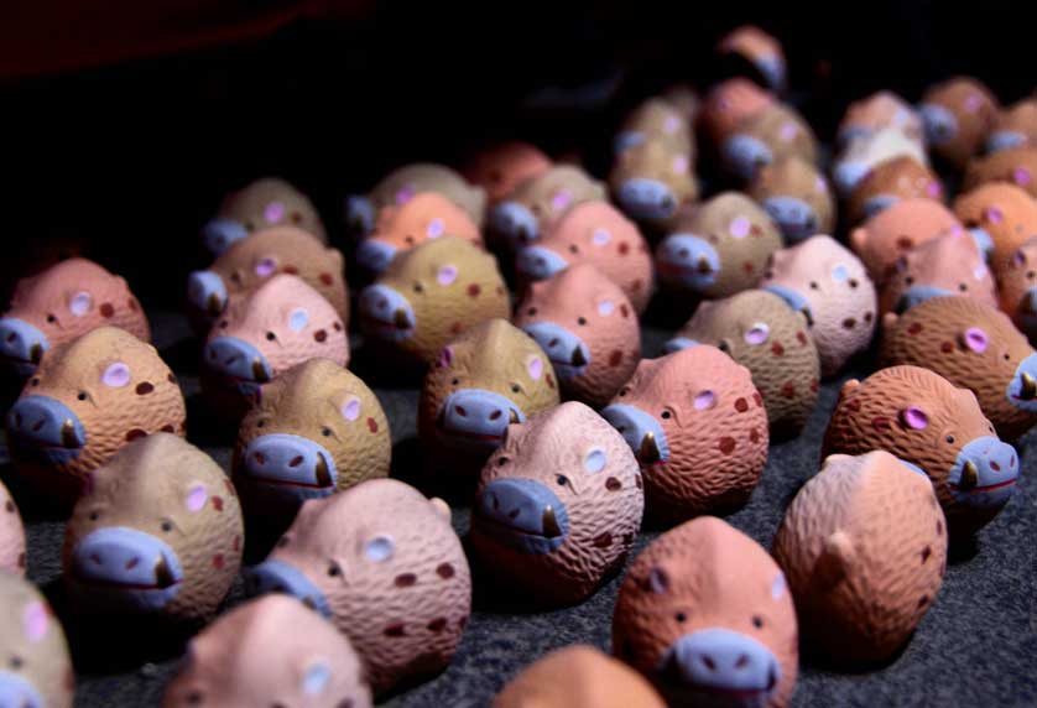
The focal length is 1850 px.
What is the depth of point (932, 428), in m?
0.438
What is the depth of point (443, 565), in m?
0.389
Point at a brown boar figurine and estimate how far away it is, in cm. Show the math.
Position in the image: (378, 576)
Edges: (301, 509), (457, 645)
Size in pixels = sqrt((457 - 301)^2 + (645 - 509)^2) = 207 px
Real size ≈ 4.3 cm
Depth = focal length * real size / size in pixels = 1850 * 4.3 / 207 = 38.4 cm
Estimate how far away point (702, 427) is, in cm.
44.4
